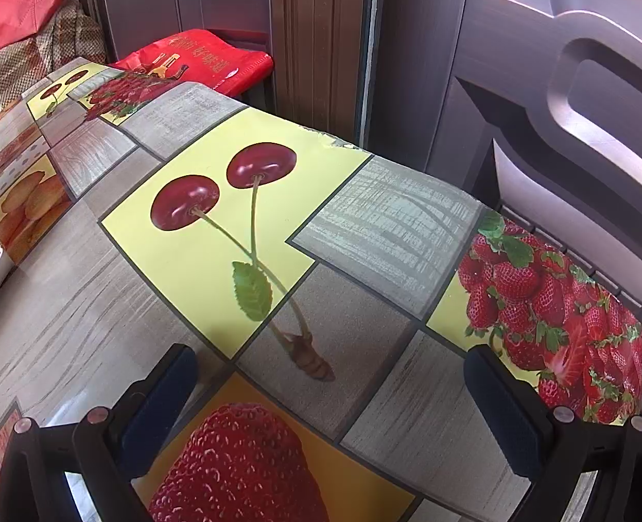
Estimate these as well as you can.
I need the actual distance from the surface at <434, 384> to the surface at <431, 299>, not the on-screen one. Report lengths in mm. Straight line: 34 millimeters.
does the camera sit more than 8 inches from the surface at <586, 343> no
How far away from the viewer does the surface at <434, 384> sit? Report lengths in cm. I'd estimate 10.2 centimeters.
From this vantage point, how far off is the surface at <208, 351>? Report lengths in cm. Depth: 11.1 centimeters.
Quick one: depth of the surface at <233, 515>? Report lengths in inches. 3.1 inches, roughly.
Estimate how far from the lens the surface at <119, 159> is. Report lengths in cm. Roughly 17.6 centimeters from the viewpoint.
